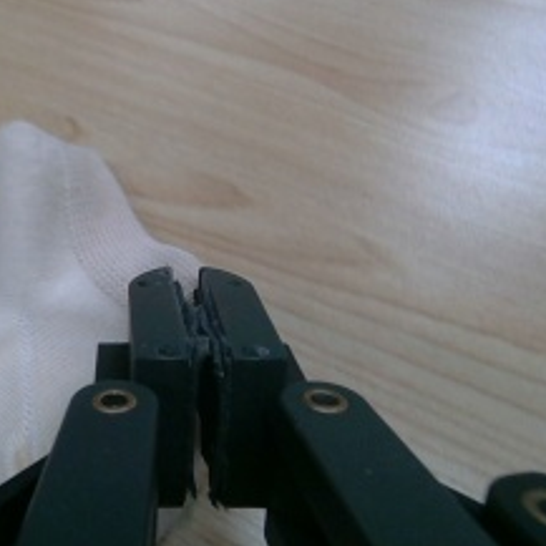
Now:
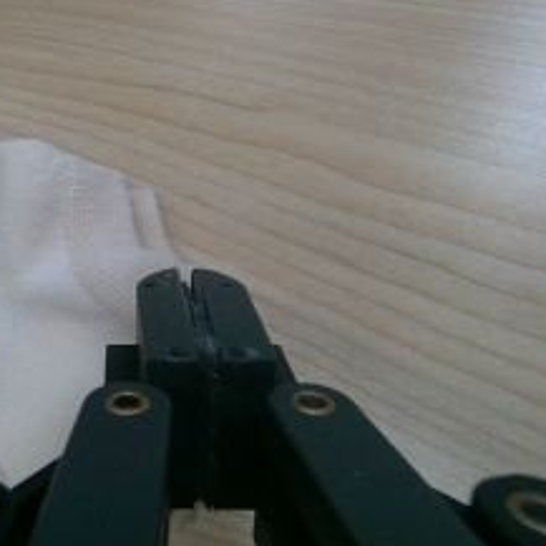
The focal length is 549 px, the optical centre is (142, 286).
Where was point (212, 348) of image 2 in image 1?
on the gripper
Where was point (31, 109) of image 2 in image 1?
out of view
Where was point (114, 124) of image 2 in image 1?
out of view
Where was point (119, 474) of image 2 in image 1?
on the gripper
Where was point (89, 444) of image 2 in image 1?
on the gripper
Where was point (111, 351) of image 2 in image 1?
on the gripper
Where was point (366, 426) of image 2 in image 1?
on the gripper
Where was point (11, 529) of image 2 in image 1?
on the gripper
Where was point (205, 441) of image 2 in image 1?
on the gripper
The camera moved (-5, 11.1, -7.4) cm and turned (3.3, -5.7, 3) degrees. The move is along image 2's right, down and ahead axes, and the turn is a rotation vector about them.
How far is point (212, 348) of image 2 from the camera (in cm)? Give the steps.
Same point in image 1: it moves with the camera, so can't triangulate
Depth by eye ≈ 8.0 cm
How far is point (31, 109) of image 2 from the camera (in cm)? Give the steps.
Same point in image 1: out of view, so can't triangulate
Depth by eye ≈ 19.3 cm
